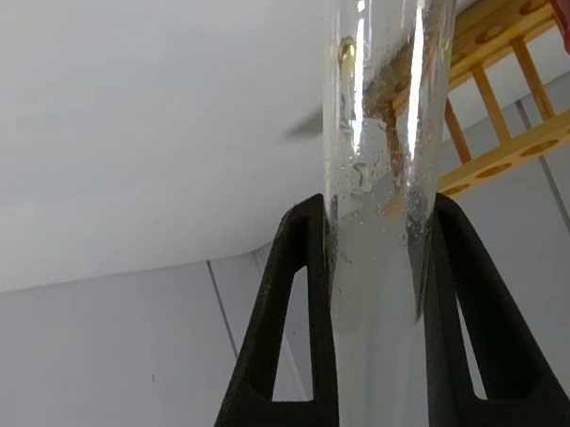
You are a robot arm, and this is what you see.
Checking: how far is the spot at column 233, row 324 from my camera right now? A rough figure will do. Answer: Approx. 76 cm.
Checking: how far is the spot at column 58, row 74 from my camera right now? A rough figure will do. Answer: Approx. 28 cm.
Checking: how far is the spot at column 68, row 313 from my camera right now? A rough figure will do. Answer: Approx. 64 cm.
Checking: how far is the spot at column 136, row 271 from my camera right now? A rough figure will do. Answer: Approx. 71 cm.
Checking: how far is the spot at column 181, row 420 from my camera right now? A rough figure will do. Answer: Approx. 67 cm.
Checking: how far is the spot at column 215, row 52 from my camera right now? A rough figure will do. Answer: Approx. 31 cm.
